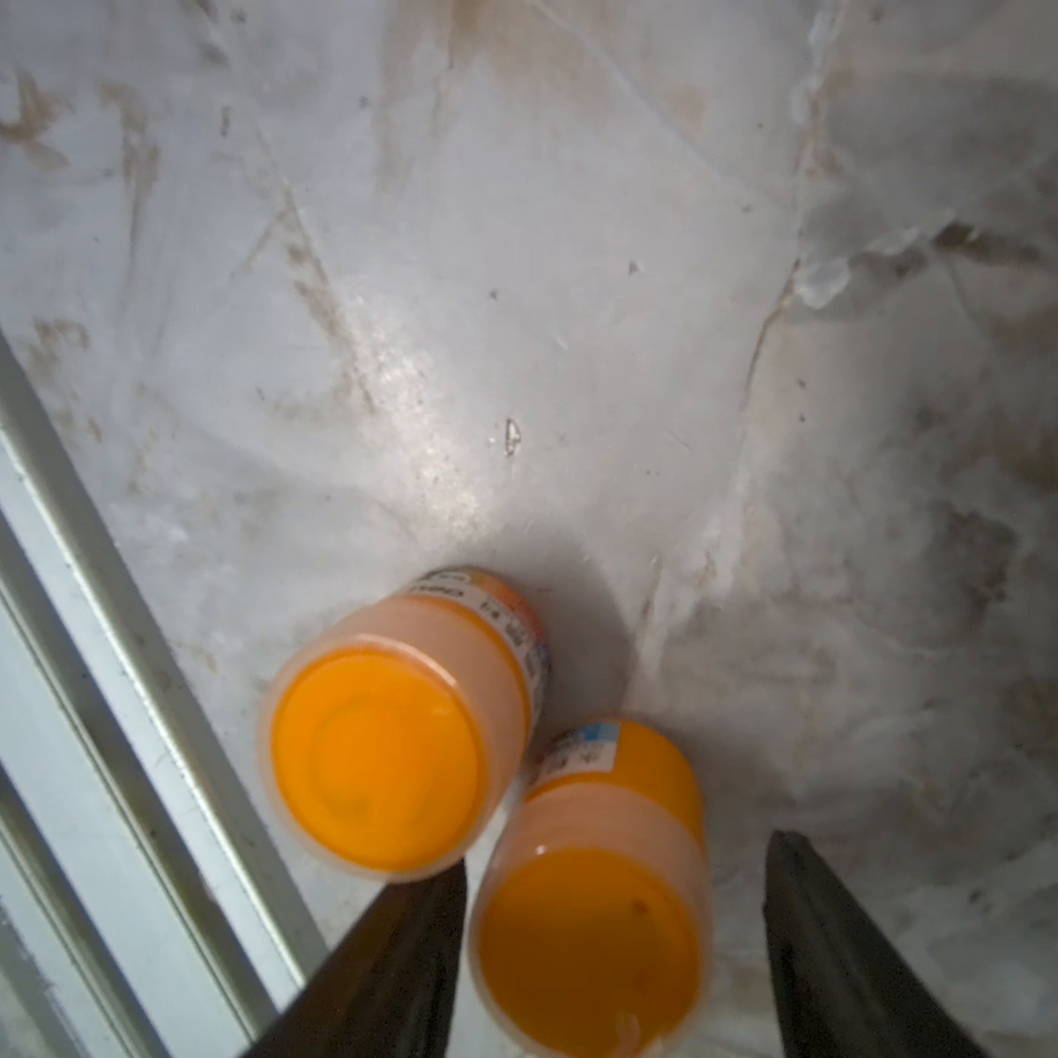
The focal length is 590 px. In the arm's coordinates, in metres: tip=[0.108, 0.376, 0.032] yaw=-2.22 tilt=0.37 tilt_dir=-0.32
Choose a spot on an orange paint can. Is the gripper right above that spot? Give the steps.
Orange paint can: at (591, 935)
Where the gripper would land: (619, 864)
Error right in the picture ≈ -0.001 m
Error up in the picture ≈ 0.003 m
Picture right, in the arm's axes = (cos(yaw), sin(yaw)) = (cos(-2.22), sin(-2.22)) = (-0.605, -0.797)
Picture up, in the arm's axes = (-sin(yaw), cos(yaw)) = (0.797, -0.605)
Move = error right * picture right + error up * picture up = -0.001 * (-0.605, -0.797) + 0.003 * (0.797, -0.605) = (0.003, -0.001) m
Target = tip + move = (0.108, 0.376) + (0.003, -0.001) = (0.111, 0.375) m
Distance to move = sqrt(0.003^2 + (-0.001)^2) = 0.003 m
Lined up (within 0.02 m)? 0.003 < 0.02, so yes
